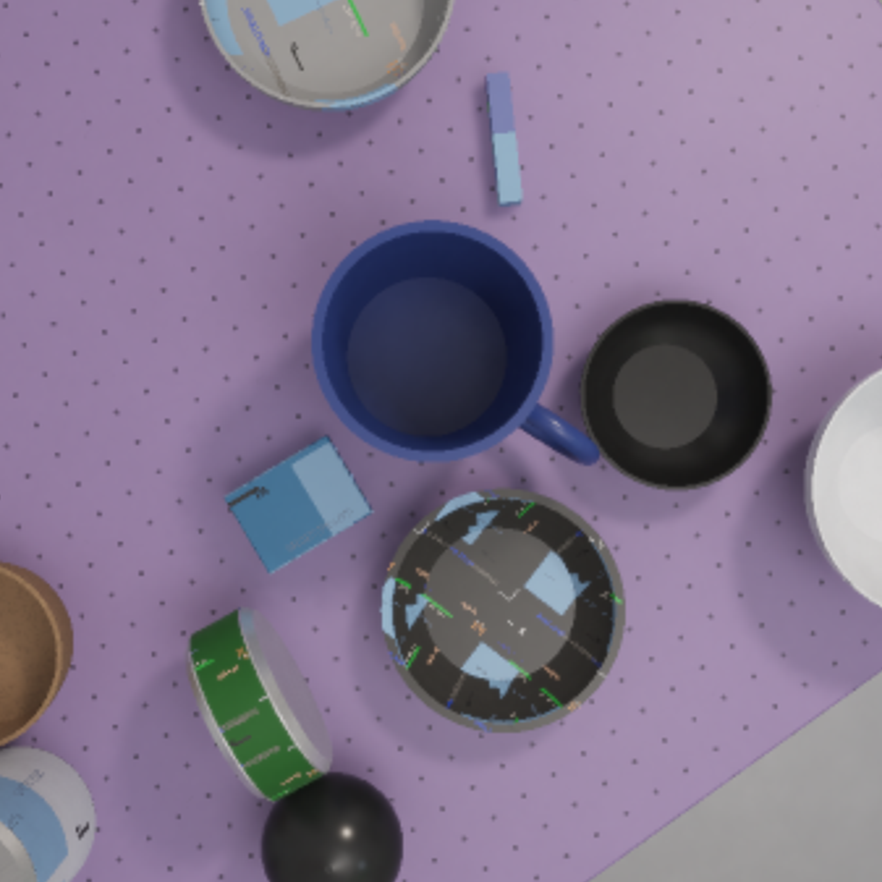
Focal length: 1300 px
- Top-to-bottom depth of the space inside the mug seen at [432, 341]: 10.6 cm
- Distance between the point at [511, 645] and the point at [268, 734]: 13.8 cm
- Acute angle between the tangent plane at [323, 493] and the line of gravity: 90 deg
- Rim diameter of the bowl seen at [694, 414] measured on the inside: 8.7 cm
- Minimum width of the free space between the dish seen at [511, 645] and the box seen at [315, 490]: 2.3 cm
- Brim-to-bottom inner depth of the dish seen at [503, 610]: 2.4 cm
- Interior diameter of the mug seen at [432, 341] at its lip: 9.1 cm
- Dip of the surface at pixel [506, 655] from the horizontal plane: 0 deg
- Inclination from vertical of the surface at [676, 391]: 90 deg
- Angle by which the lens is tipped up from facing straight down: 2 deg
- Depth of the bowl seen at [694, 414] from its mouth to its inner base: 2.6 cm
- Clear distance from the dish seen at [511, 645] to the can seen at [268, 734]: 4.4 cm
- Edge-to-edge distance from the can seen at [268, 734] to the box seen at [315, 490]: 1.9 cm
